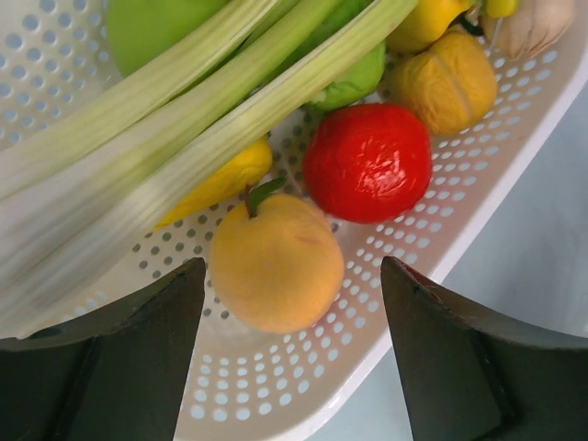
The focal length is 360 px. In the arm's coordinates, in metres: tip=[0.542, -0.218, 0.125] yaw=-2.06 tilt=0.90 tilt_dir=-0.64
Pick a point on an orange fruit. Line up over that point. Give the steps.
Orange fruit: at (276, 266)
Spot straight below the gripper: (282, 255)
Offset right in the picture ≈ -0.003 m
Offset up in the picture ≈ -0.006 m
Picture right, in the arm's axes = (cos(yaw), sin(yaw)) = (cos(-2.06), sin(-2.06)) = (-0.470, -0.883)
Picture up, in the arm's axes = (-sin(yaw), cos(yaw)) = (0.883, -0.470)
Move = offset right × picture right + offset up × picture up = -0.003 × (-0.470, -0.883) + (-0.006) × (0.883, -0.470) = (-0.004, 0.005) m
New position = tip + move = (0.542, -0.218) + (-0.004, 0.005) = (0.538, -0.213) m
Distance to move = √((-0.004)² + 0.005²) = 0.006 m
Lined up before the move (within 0.02 m)? 0.006 < 0.02, so yes
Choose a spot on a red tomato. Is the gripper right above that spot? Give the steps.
Red tomato: at (367, 161)
Spot straight below the gripper: (282, 255)
Offset right in the picture ≈ 0.050 m
Offset up in the picture ≈ 0.049 m
Picture right, in the arm's axes = (cos(yaw), sin(yaw)) = (cos(-2.06), sin(-2.06)) = (-0.470, -0.883)
Picture up, in the arm's axes = (-sin(yaw), cos(yaw)) = (0.883, -0.470)
Move = offset right × picture right + offset up × picture up = 0.050 × (-0.470, -0.883) + 0.049 × (0.883, -0.470) = (0.020, -0.067) m
New position = tip + move = (0.542, -0.218) + (0.020, -0.067) = (0.562, -0.285) m
Distance to move = √(0.020² + (-0.067)²) = 0.070 m
Lined up (within 0.02 m)? 0.070 ≥ 0.02, so no
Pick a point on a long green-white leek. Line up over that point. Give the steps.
Long green-white leek: at (184, 138)
Spot straight below the gripper: (282, 255)
Offset right in the picture ≈ -0.045 m
Offset up in the picture ≈ 0.052 m
Picture right, in the arm's axes = (cos(yaw), sin(yaw)) = (cos(-2.06), sin(-2.06)) = (-0.470, -0.883)
Picture up, in the arm's axes = (-sin(yaw), cos(yaw)) = (0.883, -0.470)
Move = offset right × picture right + offset up × picture up = -0.045 × (-0.470, -0.883) + 0.052 × (0.883, -0.470) = (0.067, 0.015) m
New position = tip + move = (0.542, -0.218) + (0.067, 0.015) = (0.609, -0.203) m
Distance to move = √(0.067² + 0.015²) = 0.069 m
Lined up before the move (within 0.02 m)? 0.069 ≥ 0.02, so no
